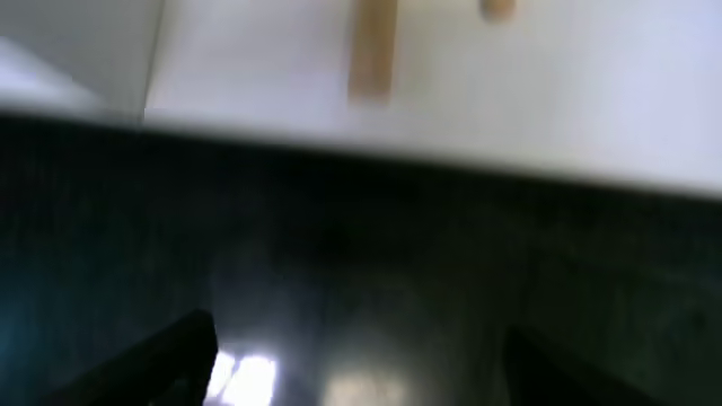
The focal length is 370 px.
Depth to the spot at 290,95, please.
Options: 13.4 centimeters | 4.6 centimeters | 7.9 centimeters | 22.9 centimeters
13.4 centimeters
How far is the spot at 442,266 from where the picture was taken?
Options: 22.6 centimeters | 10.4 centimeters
22.6 centimeters
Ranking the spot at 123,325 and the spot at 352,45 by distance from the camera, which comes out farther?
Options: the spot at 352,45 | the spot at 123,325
the spot at 123,325
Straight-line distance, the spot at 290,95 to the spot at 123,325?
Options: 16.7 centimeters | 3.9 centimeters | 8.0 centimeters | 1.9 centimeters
16.7 centimeters
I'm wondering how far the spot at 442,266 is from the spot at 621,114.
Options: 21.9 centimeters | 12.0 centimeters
12.0 centimeters
